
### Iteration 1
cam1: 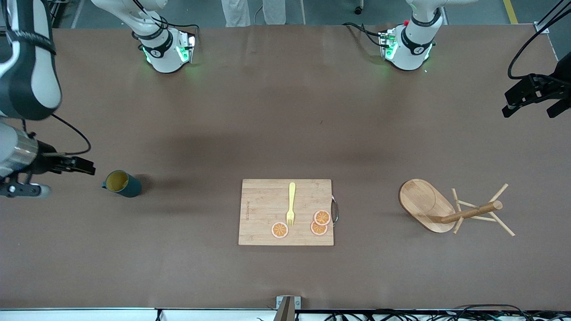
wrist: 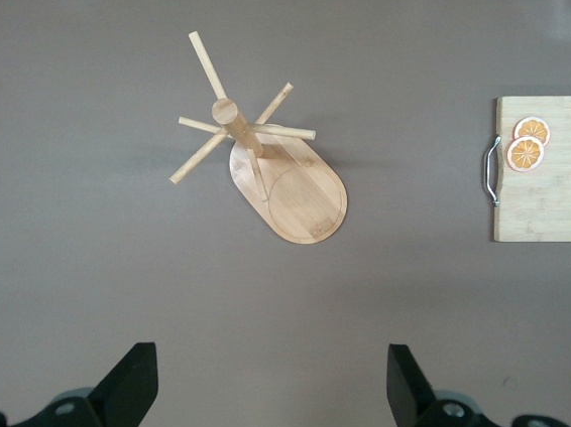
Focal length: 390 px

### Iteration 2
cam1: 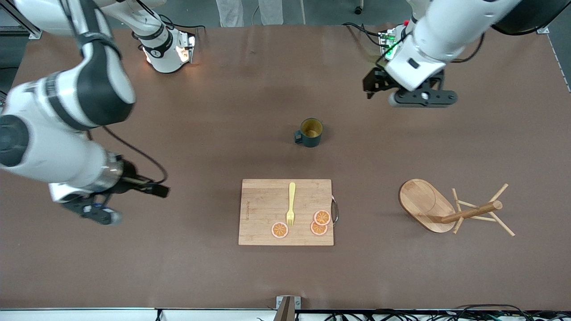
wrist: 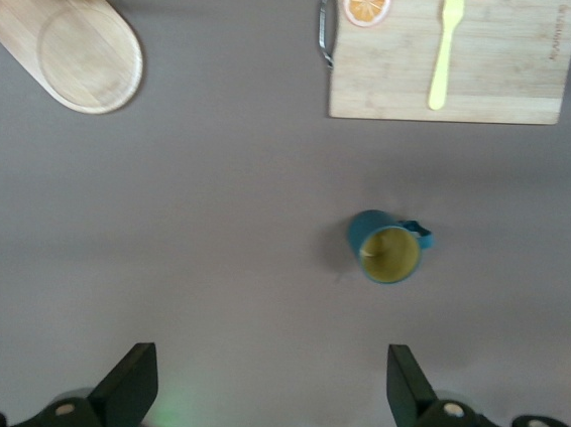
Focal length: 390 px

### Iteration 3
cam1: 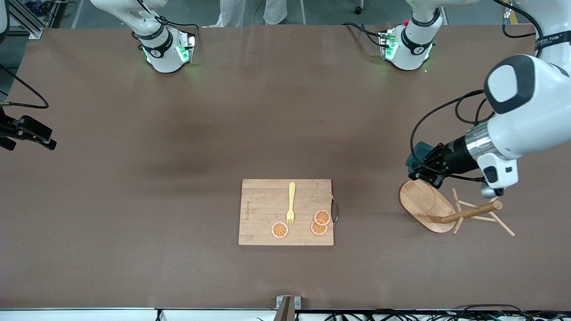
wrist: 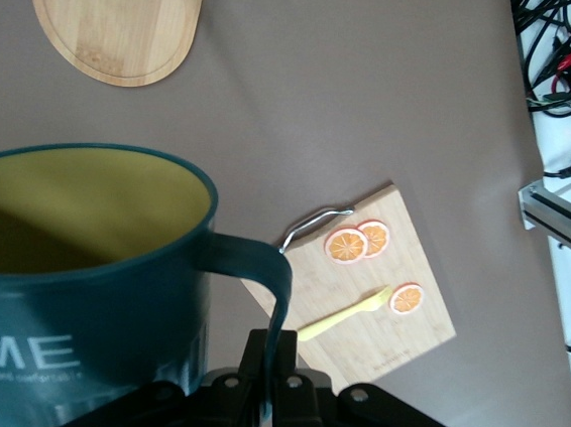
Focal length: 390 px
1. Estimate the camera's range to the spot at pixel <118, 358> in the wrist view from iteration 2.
0.633 metres
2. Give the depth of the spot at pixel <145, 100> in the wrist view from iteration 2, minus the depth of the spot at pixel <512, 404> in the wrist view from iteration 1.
-0.119 metres
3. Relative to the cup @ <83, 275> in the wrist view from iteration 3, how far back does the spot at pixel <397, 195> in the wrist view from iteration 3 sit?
0.415 metres
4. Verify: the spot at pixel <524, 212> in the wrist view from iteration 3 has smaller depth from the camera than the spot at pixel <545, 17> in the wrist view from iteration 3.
no
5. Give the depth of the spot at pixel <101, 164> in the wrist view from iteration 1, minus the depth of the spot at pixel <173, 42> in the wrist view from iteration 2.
0.143 metres
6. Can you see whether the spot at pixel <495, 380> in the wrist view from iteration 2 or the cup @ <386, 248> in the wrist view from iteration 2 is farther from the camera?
the spot at pixel <495, 380> in the wrist view from iteration 2
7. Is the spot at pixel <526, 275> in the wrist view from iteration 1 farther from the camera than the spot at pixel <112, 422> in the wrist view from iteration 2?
yes
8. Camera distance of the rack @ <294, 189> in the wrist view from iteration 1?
0.642 metres
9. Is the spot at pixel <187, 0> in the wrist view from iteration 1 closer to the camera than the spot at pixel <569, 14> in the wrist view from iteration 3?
no
